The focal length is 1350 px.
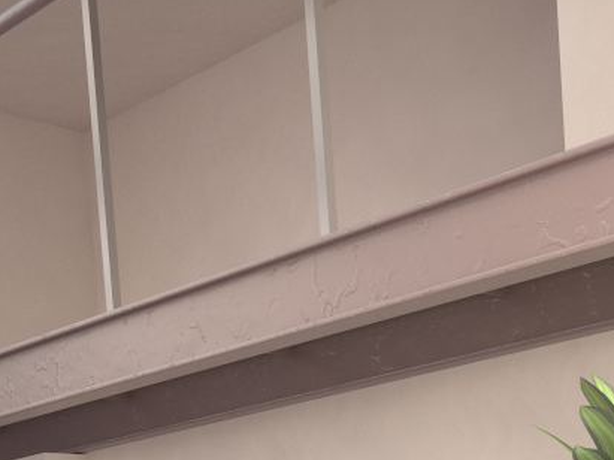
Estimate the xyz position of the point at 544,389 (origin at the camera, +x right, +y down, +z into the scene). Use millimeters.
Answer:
(646, 407, 3769)

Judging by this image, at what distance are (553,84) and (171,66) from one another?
94.1 inches

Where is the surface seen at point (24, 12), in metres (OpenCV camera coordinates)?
(-0.83, -0.59, 4.49)

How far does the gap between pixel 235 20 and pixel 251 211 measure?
0.88 meters

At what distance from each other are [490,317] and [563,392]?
0.33m

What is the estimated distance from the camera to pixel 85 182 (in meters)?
8.59

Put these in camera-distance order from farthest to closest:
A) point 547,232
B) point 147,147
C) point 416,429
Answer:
point 147,147 → point 416,429 → point 547,232

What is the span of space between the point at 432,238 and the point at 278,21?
435 cm

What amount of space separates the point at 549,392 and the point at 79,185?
206 inches

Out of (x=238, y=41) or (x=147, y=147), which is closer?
(x=238, y=41)

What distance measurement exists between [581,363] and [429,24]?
3.33m

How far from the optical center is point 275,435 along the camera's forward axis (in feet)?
14.8

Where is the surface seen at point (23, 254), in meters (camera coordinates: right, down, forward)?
(-1.60, 0.15, 8.14)

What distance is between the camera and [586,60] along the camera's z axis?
398 centimetres

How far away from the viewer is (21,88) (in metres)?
8.01

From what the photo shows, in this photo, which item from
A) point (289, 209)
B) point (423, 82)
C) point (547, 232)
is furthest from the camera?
point (289, 209)

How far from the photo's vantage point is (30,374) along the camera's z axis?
4.30m

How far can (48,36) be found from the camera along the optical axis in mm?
7422

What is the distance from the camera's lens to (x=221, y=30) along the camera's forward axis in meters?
7.48

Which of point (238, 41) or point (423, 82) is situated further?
point (238, 41)

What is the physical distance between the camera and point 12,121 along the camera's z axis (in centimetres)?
834

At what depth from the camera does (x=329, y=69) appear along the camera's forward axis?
7.23 m

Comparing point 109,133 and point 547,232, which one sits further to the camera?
point 109,133
